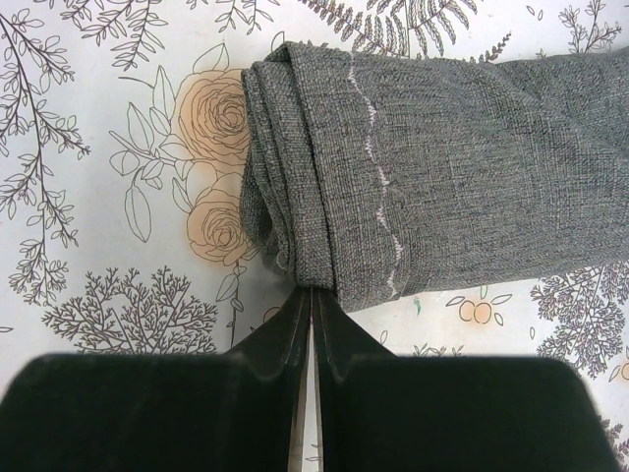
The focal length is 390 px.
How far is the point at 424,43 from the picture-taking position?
0.532 feet

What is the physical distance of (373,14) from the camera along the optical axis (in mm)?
157

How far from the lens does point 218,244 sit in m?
0.146

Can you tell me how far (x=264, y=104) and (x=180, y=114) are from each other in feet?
0.138

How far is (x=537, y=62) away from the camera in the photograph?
15.5cm

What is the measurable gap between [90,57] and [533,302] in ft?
0.680

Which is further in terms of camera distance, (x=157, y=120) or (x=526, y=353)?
(x=526, y=353)

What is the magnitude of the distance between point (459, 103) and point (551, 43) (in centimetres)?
8.4

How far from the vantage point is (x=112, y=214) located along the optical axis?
138 millimetres

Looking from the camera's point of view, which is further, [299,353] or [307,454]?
[307,454]

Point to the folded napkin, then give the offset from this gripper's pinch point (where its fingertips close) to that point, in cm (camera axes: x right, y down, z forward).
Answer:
(472, 167), offset (5.6, -4.4, -1.5)

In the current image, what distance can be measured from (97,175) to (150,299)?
48 mm

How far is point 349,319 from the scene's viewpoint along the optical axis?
0.102m

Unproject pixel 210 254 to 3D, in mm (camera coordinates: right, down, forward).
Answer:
(-39, 5, 146)

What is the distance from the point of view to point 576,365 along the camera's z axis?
0.601ft

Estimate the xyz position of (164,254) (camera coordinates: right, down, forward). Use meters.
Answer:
(-0.055, 0.005, 0.142)

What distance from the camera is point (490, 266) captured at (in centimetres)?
14.0

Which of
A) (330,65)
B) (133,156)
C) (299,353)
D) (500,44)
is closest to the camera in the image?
(299,353)
